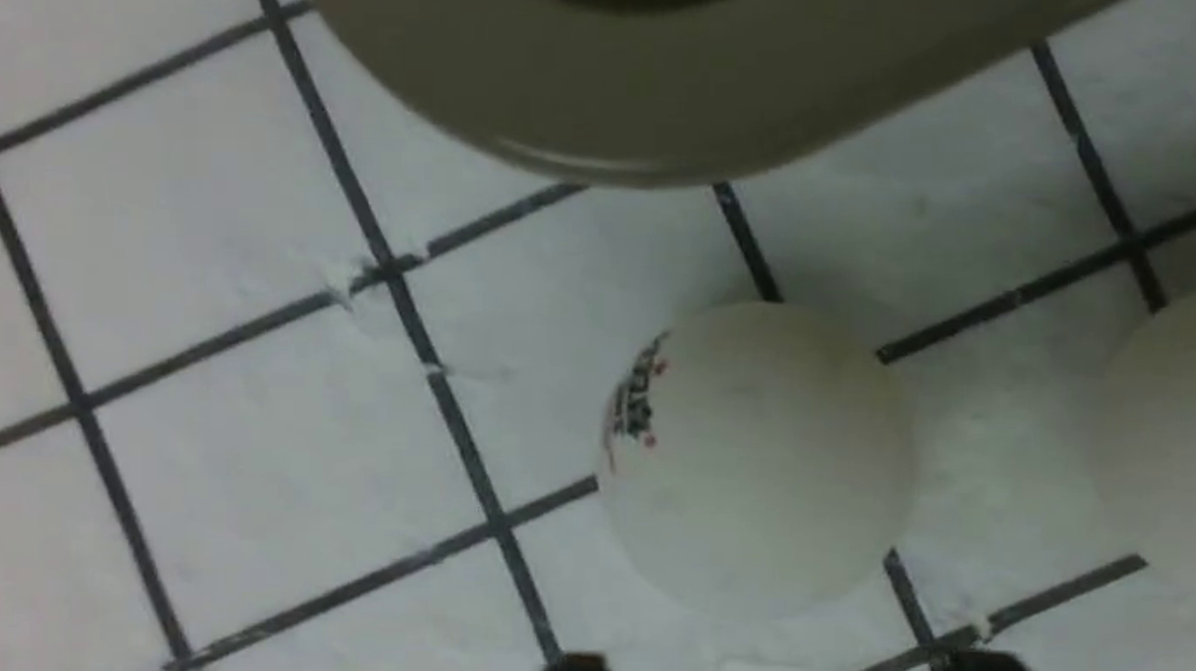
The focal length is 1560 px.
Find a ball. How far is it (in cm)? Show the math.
Position in the image: (757, 434)
Opposite edges: (610, 518), (904, 401)
Span in pixels = sqrt((904 - 610)**2 + (518 - 401)**2) = 316 px
Actual span ~ 3.9 cm
Depth = focal length * actual span / span in pixels = 1560 * 3.9 / 316 = 19.3 cm
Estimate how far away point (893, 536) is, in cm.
19.4
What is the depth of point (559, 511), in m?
0.216
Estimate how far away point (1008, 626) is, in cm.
21.0
